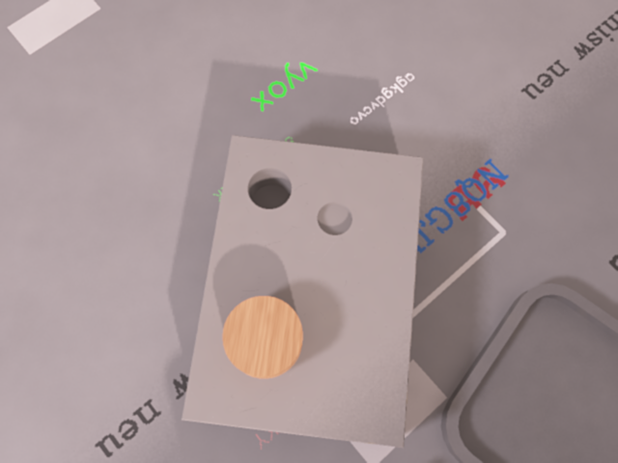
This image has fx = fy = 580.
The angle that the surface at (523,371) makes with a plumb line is 90°.
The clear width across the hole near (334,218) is 2.0 centimeters.
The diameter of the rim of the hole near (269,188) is 2.6 centimeters.
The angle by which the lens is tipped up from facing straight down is 17°.
